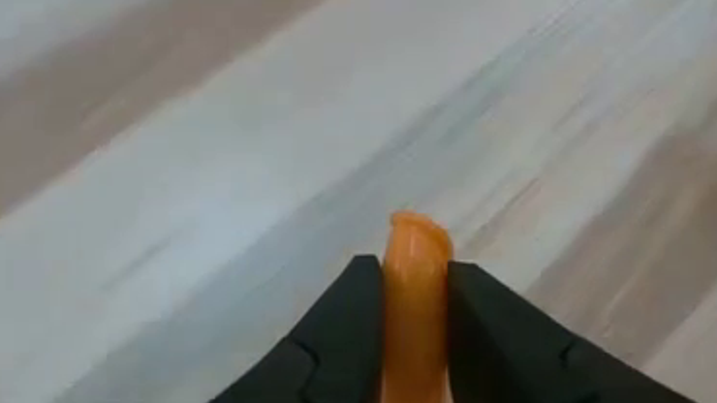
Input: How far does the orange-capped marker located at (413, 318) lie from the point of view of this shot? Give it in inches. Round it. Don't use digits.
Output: four inches
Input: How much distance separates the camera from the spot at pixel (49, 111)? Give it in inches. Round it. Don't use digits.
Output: six inches
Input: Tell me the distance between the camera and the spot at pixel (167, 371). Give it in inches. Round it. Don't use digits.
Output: six inches
